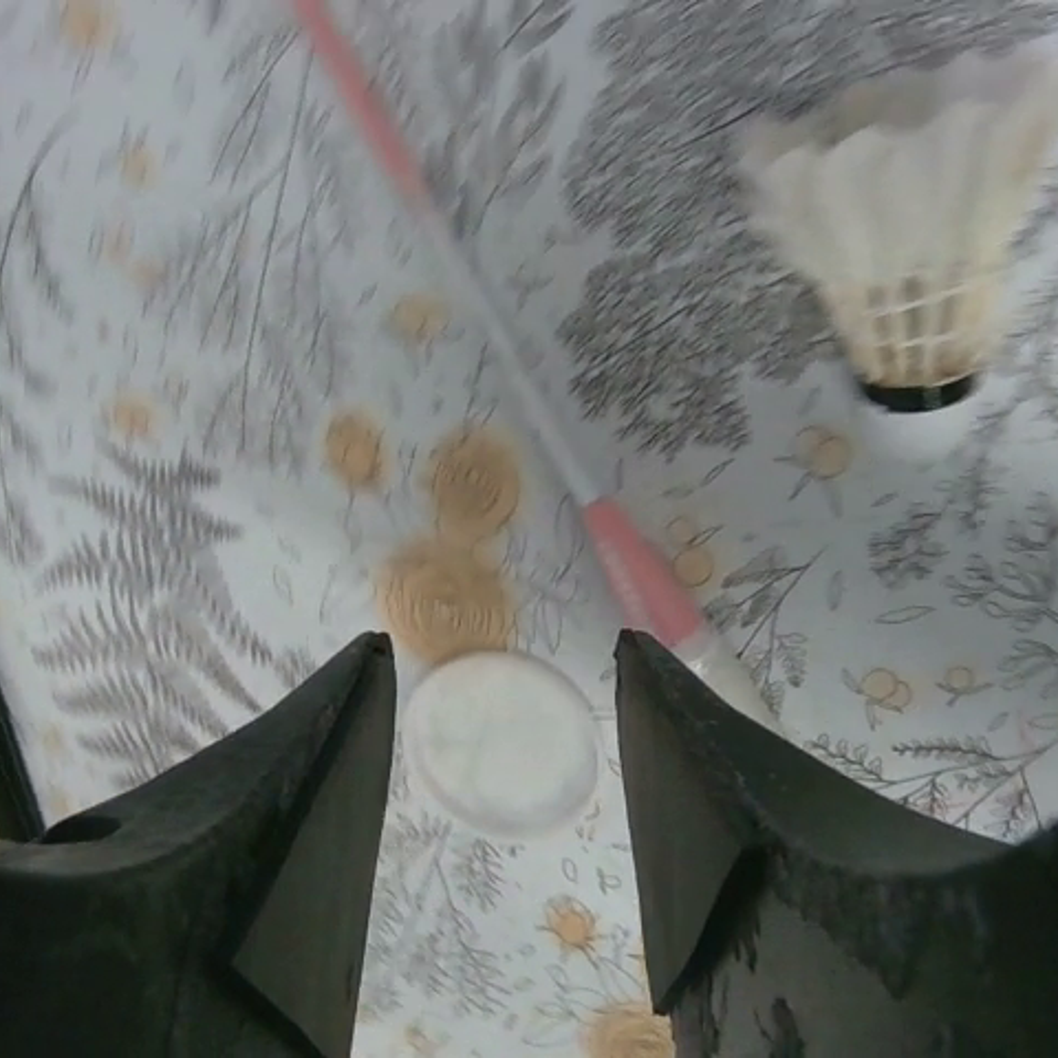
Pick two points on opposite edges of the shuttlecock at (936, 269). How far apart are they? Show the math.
Real span ≈ 7.6 cm
Opposite edges: (891, 72), (965, 390)
Span in the image = √((965 − 891)² + (390 − 72)²) = 326 px
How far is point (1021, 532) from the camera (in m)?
0.238
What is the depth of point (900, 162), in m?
0.172
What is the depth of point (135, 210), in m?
0.287
